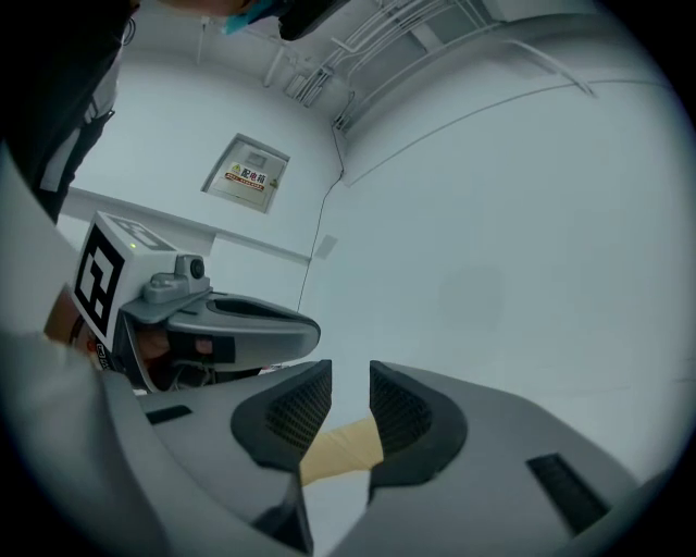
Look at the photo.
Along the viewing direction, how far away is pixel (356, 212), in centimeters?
110.6 centimeters.
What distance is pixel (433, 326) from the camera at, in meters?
0.548 meters.
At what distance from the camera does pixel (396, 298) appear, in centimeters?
70.2 centimeters.
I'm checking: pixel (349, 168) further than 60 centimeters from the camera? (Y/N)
Y.
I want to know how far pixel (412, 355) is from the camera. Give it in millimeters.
575 millimeters.
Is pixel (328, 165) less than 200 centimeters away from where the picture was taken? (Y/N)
Y.
